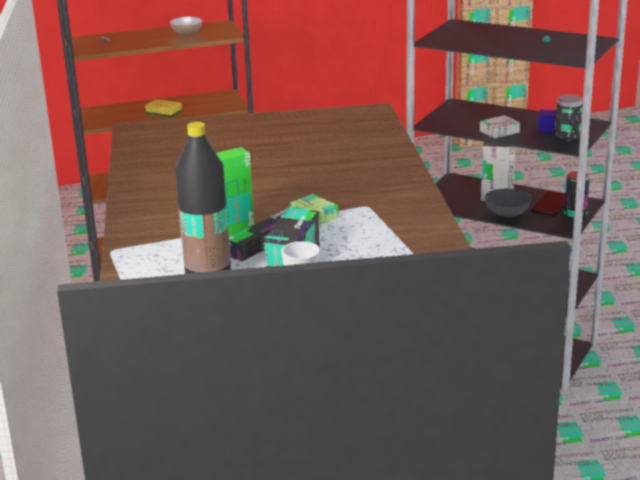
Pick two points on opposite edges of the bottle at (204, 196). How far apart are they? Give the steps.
Actual size ≈ 8.4 cm
Edge pixels: (178, 199), (225, 194)
Apparent size = √((225 - 178)² + (199 - 194)²) = 47 px
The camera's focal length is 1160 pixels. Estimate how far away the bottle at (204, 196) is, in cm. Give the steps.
Depth = focal length × actual size / apparent size = 1160 × 8.4 / 47 = 207.3 cm
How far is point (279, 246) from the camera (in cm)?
216.5
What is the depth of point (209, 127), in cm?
292.6
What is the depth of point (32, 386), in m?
2.320
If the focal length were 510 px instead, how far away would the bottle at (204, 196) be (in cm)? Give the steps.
Depth = focal length × actual size / apparent size = 510 × 8.4 / 47 = 91.1 cm
